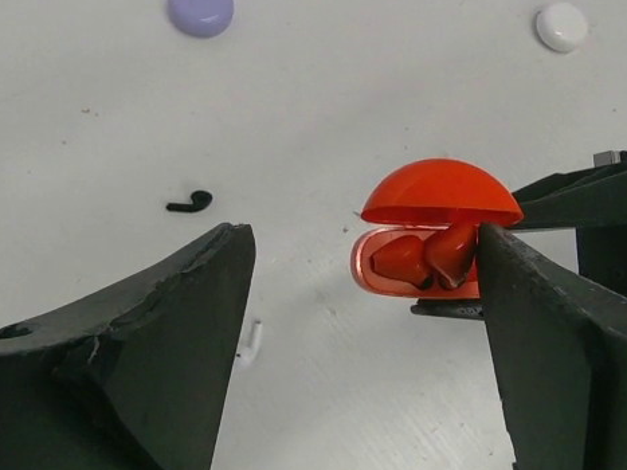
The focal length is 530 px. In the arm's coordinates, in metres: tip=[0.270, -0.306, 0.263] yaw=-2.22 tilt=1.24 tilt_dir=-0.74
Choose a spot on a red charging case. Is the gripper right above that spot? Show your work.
Red charging case: pixel (430, 195)
Where the gripper would land: (353, 240)
Offset right in the picture ≈ 0.016 m
Offset up in the picture ≈ 0.010 m
Picture right, in the arm's axes = (cos(yaw), sin(yaw)) = (cos(-2.22), sin(-2.22)) = (-0.605, -0.797)
Picture up, in the arm's axes = (-sin(yaw), cos(yaw)) = (0.797, -0.605)
Move = offset right · picture right + offset up · picture up = 0.016 · (-0.605, -0.797) + 0.010 · (0.797, -0.605) = (-0.002, -0.019) m
Goal = tip + move = (0.270, -0.306) + (-0.002, -0.019) = (0.268, -0.325) m
Length of the move = √((-0.002)² + (-0.019)²) = 0.019 m
Lined up (within 0.02 m)? 0.019 < 0.02, so yes
